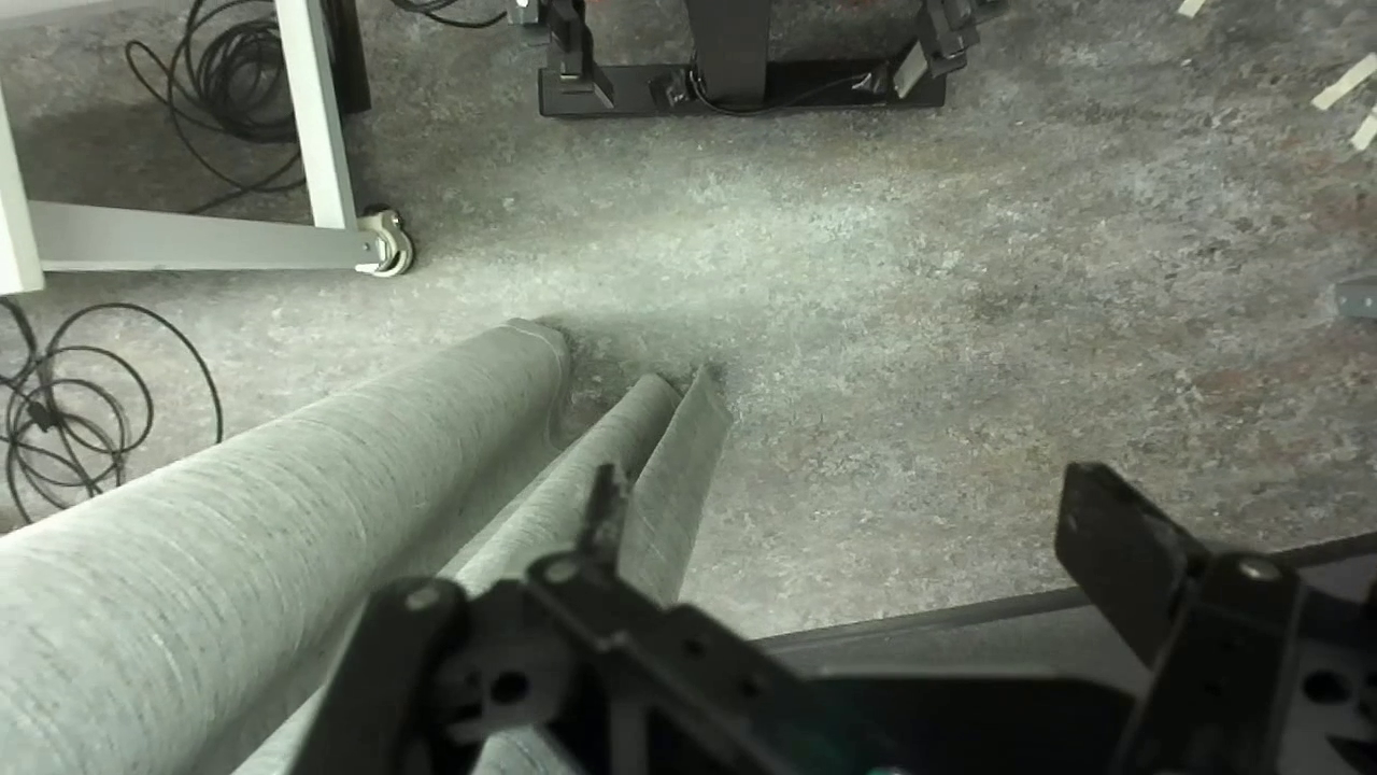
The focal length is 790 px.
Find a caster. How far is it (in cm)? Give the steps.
Location: (380, 222)
Opposite edges: (383, 277), (388, 208)
Size in pixels = sqrt((388 - 383)^2 + (277 - 208)^2) = 69 px
Actual size: about 10.6 cm
Distance from the camera = focal length * actual size / size in pixels = 790 * 10.6 / 69 = 121.4 cm
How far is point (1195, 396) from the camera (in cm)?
119.9
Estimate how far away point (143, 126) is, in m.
1.285
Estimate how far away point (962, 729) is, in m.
0.090
